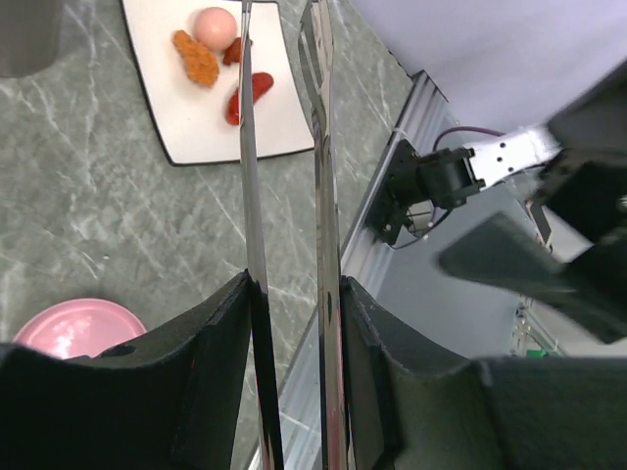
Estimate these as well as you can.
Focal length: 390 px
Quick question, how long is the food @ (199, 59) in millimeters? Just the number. 65
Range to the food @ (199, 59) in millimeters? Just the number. 437
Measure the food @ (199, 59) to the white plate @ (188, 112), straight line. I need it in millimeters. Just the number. 61
